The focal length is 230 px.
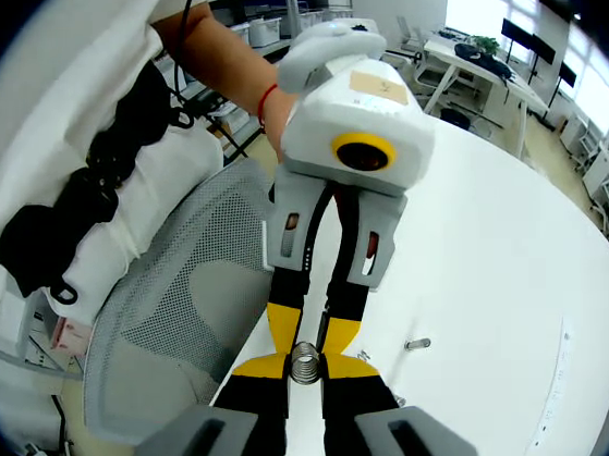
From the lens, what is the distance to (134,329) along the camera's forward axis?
0.700 ft

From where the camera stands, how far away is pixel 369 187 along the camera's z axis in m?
0.14

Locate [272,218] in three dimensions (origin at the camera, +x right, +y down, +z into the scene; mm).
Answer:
(-19, -6, 140)

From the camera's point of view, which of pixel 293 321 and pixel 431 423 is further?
pixel 293 321

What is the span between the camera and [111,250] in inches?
6.10

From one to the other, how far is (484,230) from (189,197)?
49.5 centimetres

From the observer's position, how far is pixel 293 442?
205 millimetres

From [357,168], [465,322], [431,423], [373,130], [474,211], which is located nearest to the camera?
[431,423]

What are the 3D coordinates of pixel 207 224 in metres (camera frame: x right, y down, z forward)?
(-0.123, -0.006, 0.275)

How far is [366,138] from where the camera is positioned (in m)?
0.08

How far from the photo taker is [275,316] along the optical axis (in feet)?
0.44

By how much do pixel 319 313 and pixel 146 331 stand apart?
244 millimetres

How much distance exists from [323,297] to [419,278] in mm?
153

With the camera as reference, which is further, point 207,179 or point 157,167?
point 207,179

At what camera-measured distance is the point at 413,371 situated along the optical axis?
0.796ft

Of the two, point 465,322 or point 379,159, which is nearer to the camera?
point 379,159

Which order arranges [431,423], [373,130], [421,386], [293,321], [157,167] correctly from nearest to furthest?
[431,423], [373,130], [293,321], [157,167], [421,386]

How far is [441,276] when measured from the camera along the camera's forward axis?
31.1cm

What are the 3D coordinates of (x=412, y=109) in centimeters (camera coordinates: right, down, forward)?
(4.5, -5.1, 7.9)

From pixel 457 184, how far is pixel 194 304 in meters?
0.54

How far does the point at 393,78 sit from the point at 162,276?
11.75 inches

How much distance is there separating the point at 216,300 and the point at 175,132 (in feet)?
0.77

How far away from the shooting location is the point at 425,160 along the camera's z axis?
0.09 metres
